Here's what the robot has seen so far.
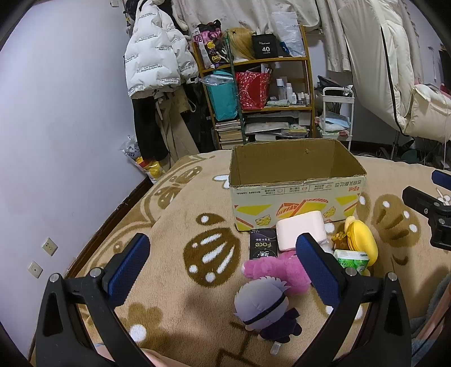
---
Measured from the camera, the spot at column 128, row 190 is 118 cm away.
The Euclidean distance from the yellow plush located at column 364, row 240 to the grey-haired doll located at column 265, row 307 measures 18 cm.
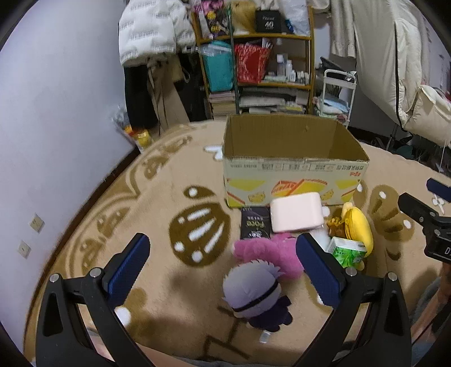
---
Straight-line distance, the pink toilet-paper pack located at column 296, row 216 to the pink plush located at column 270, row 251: 6 cm.
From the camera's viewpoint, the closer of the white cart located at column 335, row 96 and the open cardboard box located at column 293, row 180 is the open cardboard box.
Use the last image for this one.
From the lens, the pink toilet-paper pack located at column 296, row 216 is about 23 cm away.
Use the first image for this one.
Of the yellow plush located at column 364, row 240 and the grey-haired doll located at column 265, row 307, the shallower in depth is the grey-haired doll.
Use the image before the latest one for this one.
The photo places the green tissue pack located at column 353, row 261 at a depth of 16 cm.
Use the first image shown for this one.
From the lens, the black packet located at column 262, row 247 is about 27 cm away.
